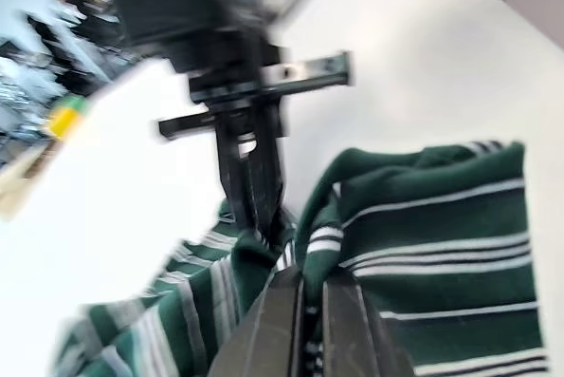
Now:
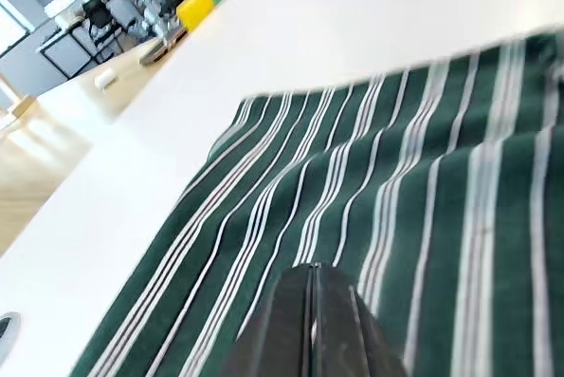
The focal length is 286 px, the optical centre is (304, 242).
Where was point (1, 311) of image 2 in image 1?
out of view
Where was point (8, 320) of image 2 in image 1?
out of view
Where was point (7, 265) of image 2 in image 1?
out of view
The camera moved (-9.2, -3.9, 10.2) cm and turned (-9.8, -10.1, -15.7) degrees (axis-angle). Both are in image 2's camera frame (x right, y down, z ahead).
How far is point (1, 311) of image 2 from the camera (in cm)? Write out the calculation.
Same point in image 1: out of view, so can't triangulate
Depth ≈ 22.7 cm
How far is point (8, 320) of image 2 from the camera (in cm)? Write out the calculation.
Same point in image 1: out of view, so can't triangulate
Depth ≈ 21.6 cm
